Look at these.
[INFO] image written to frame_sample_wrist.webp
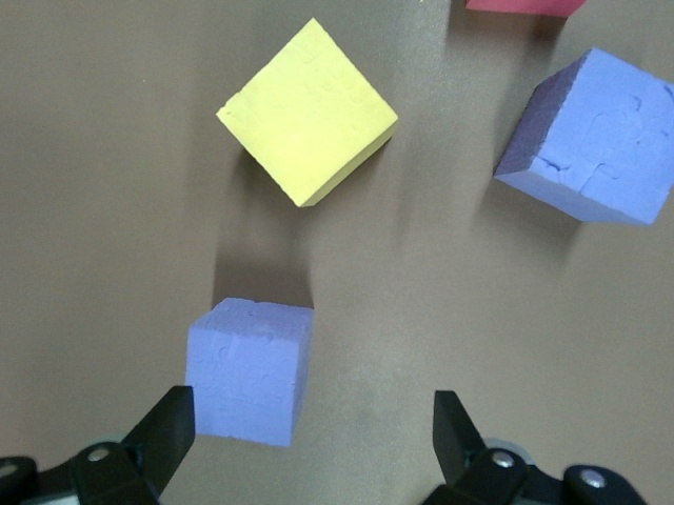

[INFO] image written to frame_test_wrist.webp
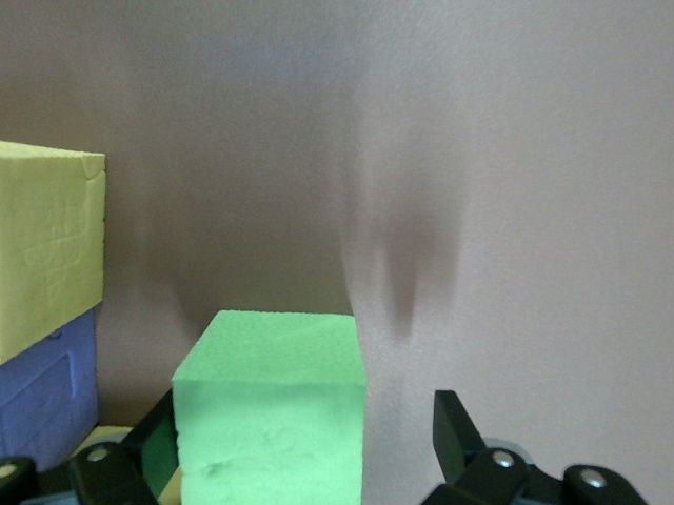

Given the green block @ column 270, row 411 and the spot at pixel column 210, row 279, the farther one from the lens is the spot at pixel column 210, row 279.
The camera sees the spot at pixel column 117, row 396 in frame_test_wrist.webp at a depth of 0.189 metres.
